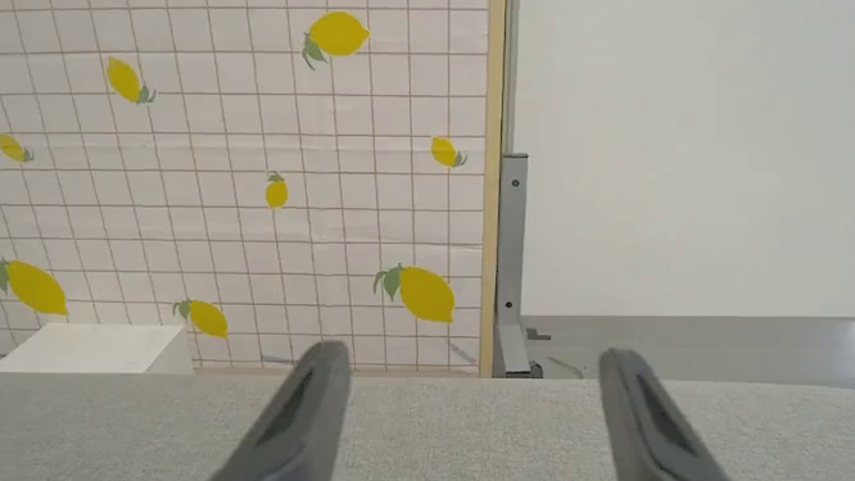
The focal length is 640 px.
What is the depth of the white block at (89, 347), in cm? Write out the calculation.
True span ≈ 24.4 cm
Edge pixels: (16, 347), (188, 349)
Span in pixels = √((188 - 16)² + (349 - 347)²) = 172 px
Distance = focal length × true span / span in pixels = 640 × 24.4 / 172 = 90.8 cm
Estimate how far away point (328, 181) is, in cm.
87.5
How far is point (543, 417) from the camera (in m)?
0.403
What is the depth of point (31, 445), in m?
0.364
